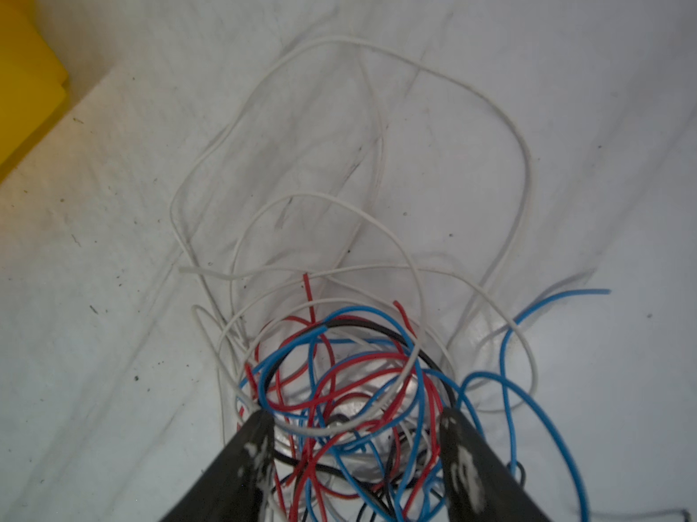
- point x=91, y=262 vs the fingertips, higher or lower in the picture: higher
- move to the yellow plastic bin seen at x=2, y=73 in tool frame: 11 centimetres left, 9 centimetres up, 5 centimetres forward
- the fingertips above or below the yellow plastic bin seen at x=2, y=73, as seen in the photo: below
